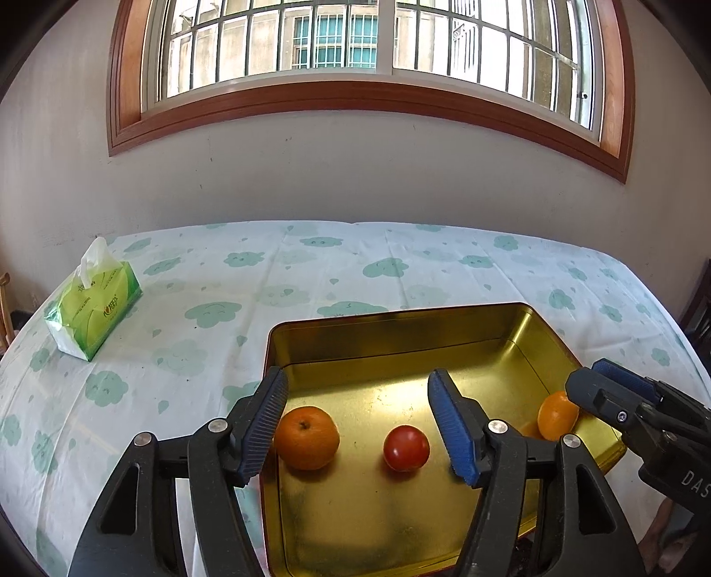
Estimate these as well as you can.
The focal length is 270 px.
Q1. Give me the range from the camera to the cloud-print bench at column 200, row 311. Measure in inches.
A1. 10.9 inches

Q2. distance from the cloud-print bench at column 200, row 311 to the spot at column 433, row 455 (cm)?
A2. 27.7 centimeters

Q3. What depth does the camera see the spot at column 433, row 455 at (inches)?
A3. 6.5 inches

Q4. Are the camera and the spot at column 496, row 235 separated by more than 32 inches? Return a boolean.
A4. false

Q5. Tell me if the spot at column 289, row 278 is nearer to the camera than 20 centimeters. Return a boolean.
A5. false

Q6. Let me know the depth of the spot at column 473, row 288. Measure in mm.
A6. 339 millimeters

